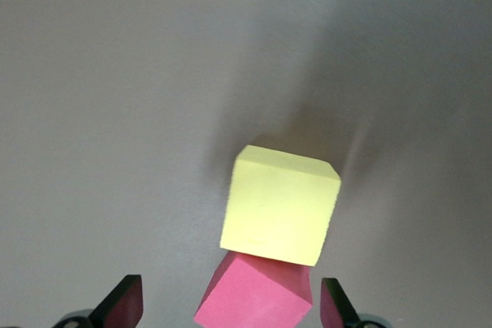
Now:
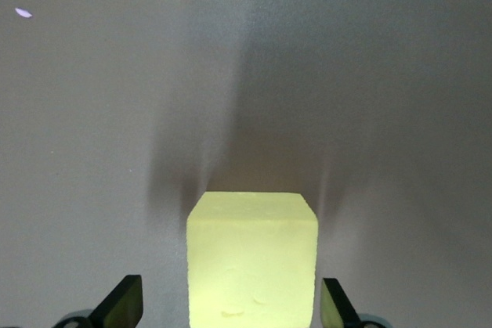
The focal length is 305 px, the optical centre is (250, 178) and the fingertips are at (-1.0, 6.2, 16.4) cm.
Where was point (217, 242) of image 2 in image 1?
[256, 181]
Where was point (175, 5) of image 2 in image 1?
out of view
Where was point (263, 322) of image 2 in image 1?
[278, 254]
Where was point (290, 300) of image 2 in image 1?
[303, 241]
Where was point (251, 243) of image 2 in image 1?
[283, 188]
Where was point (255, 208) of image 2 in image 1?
[289, 163]
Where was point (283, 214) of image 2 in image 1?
[313, 171]
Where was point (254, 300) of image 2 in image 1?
[275, 234]
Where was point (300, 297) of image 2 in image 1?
[312, 239]
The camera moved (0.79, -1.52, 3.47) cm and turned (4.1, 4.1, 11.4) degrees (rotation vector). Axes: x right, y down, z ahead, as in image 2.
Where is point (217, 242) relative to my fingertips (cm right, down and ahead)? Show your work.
In image 1: (256, 181)
Lens distortion: small
Without the rotation = (256, 181) rotated by (-4.1, -4.1, -11.4) degrees = (237, 204)
Shift in y = 204 - 242 = -38 px
Pixels from centre = 204 - 178 = 26 px
Depth = (focal length · move down - pixels from centre · move ahead) / shift = (305 · (-1.52) - 26 · 3.47) / (-38) = (-463.6 - 90.22) / (-38) = -553.82 / (-38) = 14.6 cm
Right of the camera = (x - centre x) · depth / focal length = (217 - 250) · 14.6 / 305 = -1.6 cm
Down from the camera = (y - centre y) · depth / focal length = (242 - 178) · 14.6 / 305 = 3.1 cm
Offset = (right, down, depth) - fingertips = (-1.6, 3.1, 14.6) - (-1.0, 6.2, 16.4) = (-0.6, -3.1, -1.8) cm
Between the fingers? no
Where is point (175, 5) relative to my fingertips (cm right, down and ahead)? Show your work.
In image 1: out of view, so can't triangulate
Depth ≈ 18.1 cm
Right of the camera = (x - centre x) · depth / focal length = (175 - 250) · 18.1 / 305 = -4.5 cm
Down from the camera = (y - centre y) · depth / focal length = (5 - 178) · 18.1 / 305 = -10.3 cm
Offset = (right, down, depth) - fingertips = (-4.5, -10.3, 18.1) - (-1.0, 6.2, 16.4) = (-3.5, -16.5, 1.7) cm
Between the fingers? no
